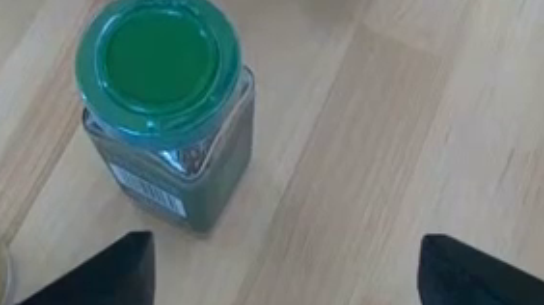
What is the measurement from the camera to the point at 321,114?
0.913ft

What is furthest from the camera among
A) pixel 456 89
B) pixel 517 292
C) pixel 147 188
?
pixel 456 89

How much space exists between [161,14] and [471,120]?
16.4cm

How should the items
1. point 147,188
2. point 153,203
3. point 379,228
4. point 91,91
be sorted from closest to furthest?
point 91,91 → point 147,188 → point 153,203 → point 379,228

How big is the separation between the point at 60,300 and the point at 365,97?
221 millimetres

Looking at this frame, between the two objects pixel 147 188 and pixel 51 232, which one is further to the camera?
pixel 51 232

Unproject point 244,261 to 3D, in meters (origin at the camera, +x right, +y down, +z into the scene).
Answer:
(-0.012, 0.044, 0.254)

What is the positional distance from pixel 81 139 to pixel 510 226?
0.185 m

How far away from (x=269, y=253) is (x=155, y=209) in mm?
50

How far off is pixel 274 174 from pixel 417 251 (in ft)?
0.218

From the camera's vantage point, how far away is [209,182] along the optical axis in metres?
0.200

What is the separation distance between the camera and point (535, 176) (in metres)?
0.273

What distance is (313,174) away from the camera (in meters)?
0.268

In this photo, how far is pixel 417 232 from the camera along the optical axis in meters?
0.262

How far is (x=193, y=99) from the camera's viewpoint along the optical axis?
0.531 feet

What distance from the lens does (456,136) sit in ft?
0.913

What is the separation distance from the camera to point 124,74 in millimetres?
163

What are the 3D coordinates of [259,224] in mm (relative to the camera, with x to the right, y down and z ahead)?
(-6, 30, 260)

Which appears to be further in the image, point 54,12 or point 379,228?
point 54,12

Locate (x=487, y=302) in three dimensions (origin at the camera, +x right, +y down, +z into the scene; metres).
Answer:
(0.028, 0.020, 0.084)

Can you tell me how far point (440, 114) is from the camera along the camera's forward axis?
28.1 centimetres

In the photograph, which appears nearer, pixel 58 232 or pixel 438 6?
pixel 58 232

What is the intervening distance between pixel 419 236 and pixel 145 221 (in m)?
0.113
